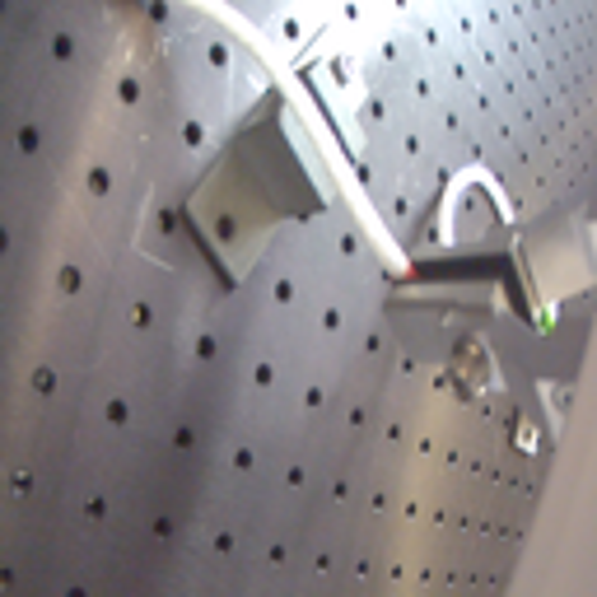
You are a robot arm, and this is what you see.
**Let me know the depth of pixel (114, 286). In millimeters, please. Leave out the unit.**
146

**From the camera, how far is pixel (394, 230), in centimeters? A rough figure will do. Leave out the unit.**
22

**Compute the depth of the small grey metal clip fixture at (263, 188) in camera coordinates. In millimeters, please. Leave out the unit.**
174

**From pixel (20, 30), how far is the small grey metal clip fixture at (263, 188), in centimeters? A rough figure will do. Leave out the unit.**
9

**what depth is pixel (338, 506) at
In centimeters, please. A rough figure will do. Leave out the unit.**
20

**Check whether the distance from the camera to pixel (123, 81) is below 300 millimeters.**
yes

